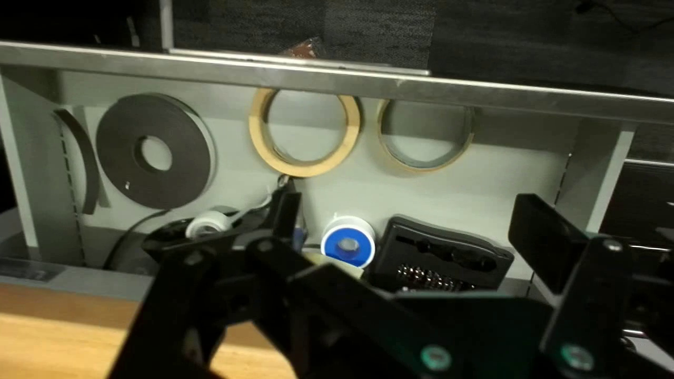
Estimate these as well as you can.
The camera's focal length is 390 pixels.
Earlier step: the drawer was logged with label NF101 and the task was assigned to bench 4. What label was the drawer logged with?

NF101

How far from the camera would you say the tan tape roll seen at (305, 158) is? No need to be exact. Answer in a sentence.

Seen from the camera, the tan tape roll seen at (305, 158) lies at a depth of 40 cm.

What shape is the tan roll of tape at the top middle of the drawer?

A round ring

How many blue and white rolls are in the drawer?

One

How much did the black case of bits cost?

Can't tell from the photo

